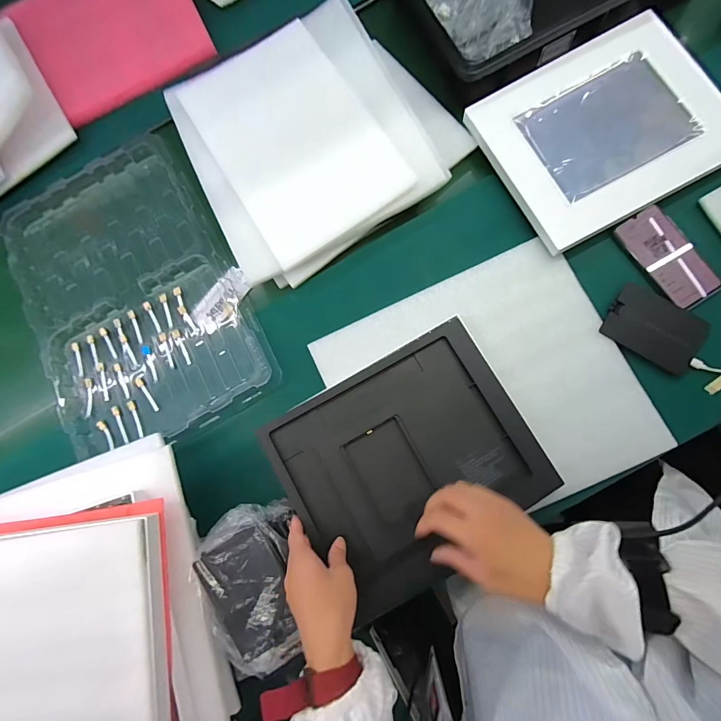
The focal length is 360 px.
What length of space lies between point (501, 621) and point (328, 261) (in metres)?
0.484

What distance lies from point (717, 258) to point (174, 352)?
77.6 centimetres

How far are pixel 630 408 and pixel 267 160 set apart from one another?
0.603 m

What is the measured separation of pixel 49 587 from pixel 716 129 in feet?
3.148

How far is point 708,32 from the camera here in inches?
21.68

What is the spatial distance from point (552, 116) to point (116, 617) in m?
0.804

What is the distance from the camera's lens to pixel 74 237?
64.1cm

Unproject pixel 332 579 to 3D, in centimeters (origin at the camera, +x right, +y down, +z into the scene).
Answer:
(-2.5, 20.5, 33.3)

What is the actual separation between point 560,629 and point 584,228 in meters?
0.461

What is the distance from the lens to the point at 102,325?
1.930 ft

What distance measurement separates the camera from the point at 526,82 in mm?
525

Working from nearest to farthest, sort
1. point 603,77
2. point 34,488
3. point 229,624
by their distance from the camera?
point 229,624 < point 34,488 < point 603,77

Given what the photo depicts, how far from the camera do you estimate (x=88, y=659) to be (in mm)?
358

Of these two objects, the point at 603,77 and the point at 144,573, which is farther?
the point at 603,77

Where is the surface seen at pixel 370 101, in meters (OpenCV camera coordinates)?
(0.016, -0.371, 0.532)

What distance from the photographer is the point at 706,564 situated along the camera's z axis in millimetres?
245

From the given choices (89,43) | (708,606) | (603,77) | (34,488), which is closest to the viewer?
(708,606)

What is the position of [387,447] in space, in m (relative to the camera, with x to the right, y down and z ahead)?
(0.035, 0.109, 0.445)

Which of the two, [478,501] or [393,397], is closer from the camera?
[478,501]

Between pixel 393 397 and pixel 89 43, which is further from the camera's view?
pixel 89 43

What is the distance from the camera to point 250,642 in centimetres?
37.9

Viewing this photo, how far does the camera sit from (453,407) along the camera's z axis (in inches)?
17.73

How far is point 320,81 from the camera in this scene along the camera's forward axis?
547mm
